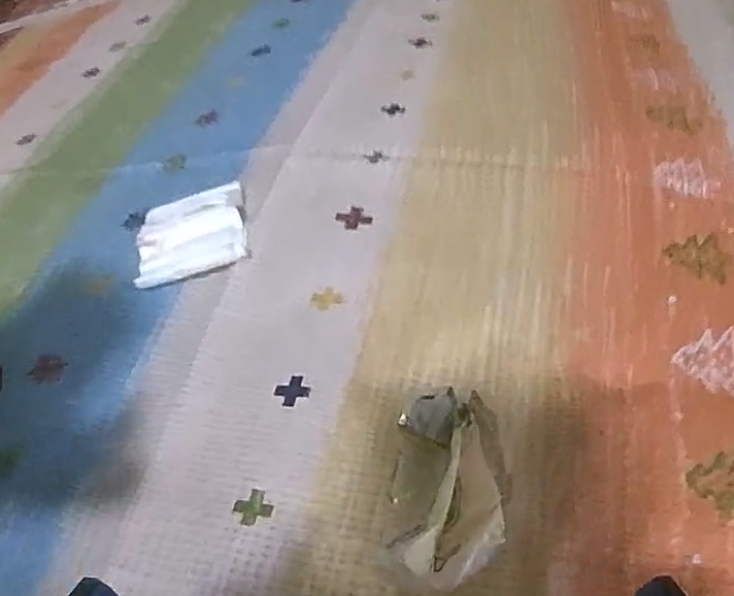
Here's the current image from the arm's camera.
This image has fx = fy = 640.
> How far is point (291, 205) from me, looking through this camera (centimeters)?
Approximately 36.7 centimeters.
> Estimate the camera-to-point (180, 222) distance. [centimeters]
Somewhere near 35.5 centimeters.
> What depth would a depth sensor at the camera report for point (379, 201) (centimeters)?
Depth: 36.0 centimeters.
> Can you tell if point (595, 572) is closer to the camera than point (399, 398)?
Yes
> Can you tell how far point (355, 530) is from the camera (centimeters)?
About 22.6 centimeters.
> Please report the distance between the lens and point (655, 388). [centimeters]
The camera is 25.8 centimeters from point (655, 388).
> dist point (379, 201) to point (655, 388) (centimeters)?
Looks like 18.2 centimeters.
